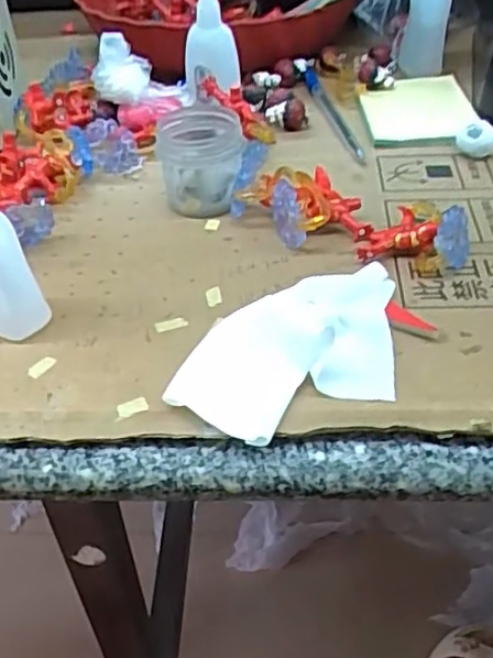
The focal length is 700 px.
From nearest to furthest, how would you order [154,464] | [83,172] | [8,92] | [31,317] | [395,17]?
1. [154,464]
2. [31,317]
3. [83,172]
4. [8,92]
5. [395,17]

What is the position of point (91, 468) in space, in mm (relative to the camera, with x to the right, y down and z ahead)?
(-69, 62, 301)

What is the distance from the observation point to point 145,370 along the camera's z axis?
332 mm

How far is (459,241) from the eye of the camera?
381 mm

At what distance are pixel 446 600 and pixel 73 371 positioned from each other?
869mm

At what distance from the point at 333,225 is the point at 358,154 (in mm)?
105

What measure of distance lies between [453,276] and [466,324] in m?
0.042

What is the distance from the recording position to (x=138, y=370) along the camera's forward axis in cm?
33.1

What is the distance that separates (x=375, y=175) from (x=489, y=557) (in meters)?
0.788

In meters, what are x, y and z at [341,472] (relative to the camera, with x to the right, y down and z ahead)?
(0.041, 0.062, 0.295)

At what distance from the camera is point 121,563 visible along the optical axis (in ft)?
1.628

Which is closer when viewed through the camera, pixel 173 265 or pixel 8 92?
pixel 173 265

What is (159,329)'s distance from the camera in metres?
0.357

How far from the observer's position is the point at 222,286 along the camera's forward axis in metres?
0.386

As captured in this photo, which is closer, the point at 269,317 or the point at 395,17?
the point at 269,317

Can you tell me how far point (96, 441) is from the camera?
308mm

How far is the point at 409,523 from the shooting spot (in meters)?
1.095

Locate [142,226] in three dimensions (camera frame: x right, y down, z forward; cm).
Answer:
(-6.6, -6.4, 44.9)

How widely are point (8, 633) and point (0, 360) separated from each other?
833 millimetres

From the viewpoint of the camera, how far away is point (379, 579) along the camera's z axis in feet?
3.441

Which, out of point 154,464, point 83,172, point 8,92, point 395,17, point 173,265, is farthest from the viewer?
point 395,17

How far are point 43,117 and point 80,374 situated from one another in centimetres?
24.7

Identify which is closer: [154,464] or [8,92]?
[154,464]
